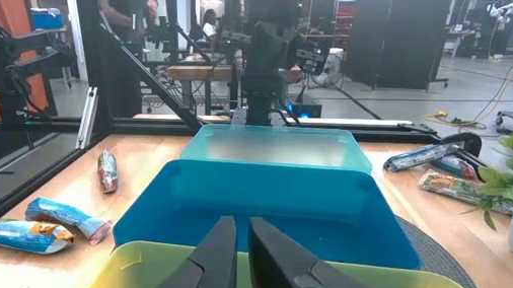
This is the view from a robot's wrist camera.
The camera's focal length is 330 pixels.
Does the left half of the photo contain more or less of the potted plant than the right half? less
Dragging the potted plant to the right in the image: toward the centre or away from the centre? away from the centre
